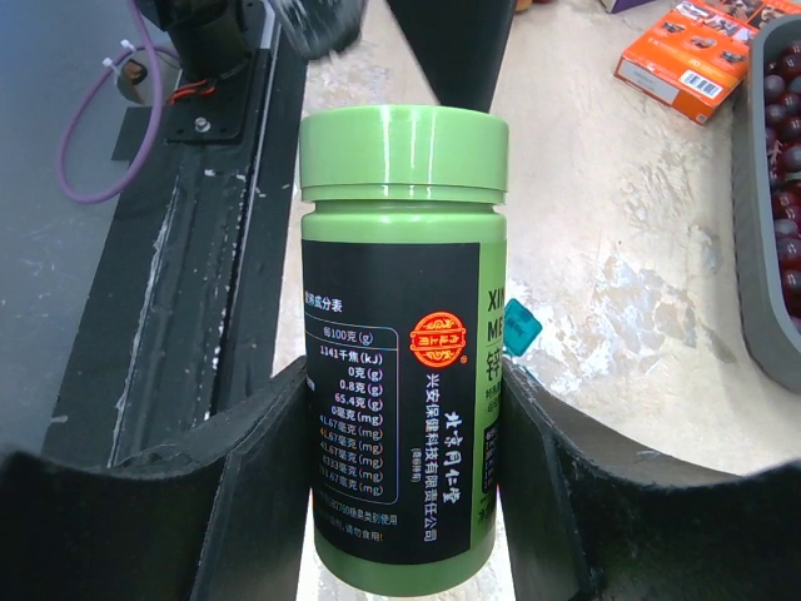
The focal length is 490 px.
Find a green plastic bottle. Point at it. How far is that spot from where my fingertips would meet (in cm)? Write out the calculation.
Where the fingertips would meet: pixel (405, 367), depth ≈ 14.9 cm
Green plastic bottle: pixel (404, 182), depth ≈ 9.5 cm
Forward = object depth - fingertip depth = 9.5 - 14.9 = -5.4 cm
Right of the fingertips ≈ 0.0 cm
Down from the fingertips ≈ -4.2 cm
Distance = √(forward² + right² + down²) = √((-5.4)² + 0.0² + (-4.2)²) = 6.8 cm
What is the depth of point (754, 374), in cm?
34.9
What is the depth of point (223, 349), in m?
0.368
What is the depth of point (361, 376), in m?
0.103
